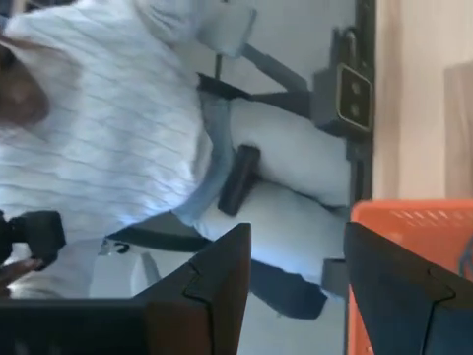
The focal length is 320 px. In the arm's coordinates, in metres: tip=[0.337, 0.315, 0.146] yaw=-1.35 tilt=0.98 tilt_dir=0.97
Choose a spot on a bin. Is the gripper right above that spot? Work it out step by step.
Bin: pixel (464, 213)
Spot straight below the gripper: (444, 253)
Offset right in the image ≈ 0.025 m
Offset up in the image ≈ 0.019 m
Image right, in the arm's axes = (cos(yaw), sin(yaw)) = (cos(-1.35), sin(-1.35)) = (0.219, -0.976)
Image up, in the arm's axes = (-sin(yaw), cos(yaw)) = (0.976, 0.219)
Move = offset right × image right + offset up × image up = 0.025 × (0.219, -0.976) + 0.019 × (0.976, 0.219) = (0.024, -0.020) m
Target = tip + move = (0.337, 0.315) + (0.024, -0.020) = (0.361, 0.295) m
Length of the move = √(0.024² + (-0.020)²) = 0.031 m
Lined up (within 0.02 m)? 0.031 ≥ 0.02, so no
